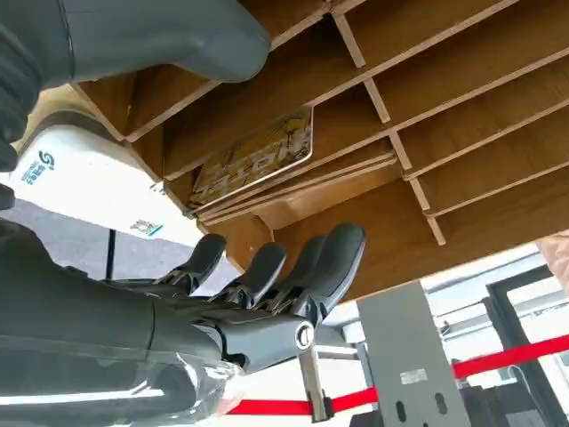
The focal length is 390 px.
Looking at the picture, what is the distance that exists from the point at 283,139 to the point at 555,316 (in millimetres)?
3829

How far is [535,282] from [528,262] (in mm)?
160

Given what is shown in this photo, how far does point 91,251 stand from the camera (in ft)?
5.860

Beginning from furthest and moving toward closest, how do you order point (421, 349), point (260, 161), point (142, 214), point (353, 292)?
point (421, 349), point (142, 214), point (353, 292), point (260, 161)

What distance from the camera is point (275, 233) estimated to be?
25.6cm

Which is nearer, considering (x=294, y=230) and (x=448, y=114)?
(x=448, y=114)

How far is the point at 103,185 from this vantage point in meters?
0.261

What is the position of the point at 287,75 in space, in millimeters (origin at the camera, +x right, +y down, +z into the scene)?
(1, -58, 162)

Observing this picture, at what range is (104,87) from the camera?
6.40 inches

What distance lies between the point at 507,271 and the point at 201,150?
135.97 inches

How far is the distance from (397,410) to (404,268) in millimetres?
924

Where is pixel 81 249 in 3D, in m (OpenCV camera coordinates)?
(-0.950, 0.168, 1.761)

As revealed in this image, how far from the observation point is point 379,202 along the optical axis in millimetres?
227

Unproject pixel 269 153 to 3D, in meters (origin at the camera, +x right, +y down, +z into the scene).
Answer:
(-0.005, -0.022, 0.141)

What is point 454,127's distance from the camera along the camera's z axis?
166mm

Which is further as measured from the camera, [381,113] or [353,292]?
[353,292]

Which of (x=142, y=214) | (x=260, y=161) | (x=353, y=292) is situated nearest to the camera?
(x=260, y=161)

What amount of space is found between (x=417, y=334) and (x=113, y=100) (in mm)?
1051

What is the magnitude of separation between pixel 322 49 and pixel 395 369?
1027 mm

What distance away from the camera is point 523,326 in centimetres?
318.1

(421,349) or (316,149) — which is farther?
(421,349)

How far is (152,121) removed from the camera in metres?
0.159

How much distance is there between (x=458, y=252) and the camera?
0.641 feet
